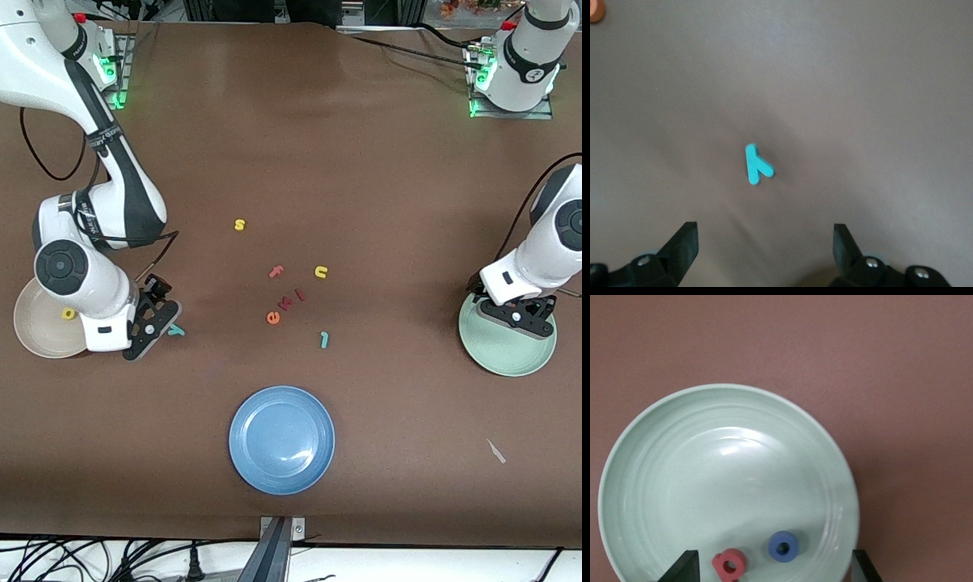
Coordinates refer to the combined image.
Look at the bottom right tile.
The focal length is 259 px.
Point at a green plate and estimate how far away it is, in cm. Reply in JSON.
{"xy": [664, 462], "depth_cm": 21.0}
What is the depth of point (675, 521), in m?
0.22
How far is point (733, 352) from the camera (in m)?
0.21
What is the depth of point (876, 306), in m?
0.20
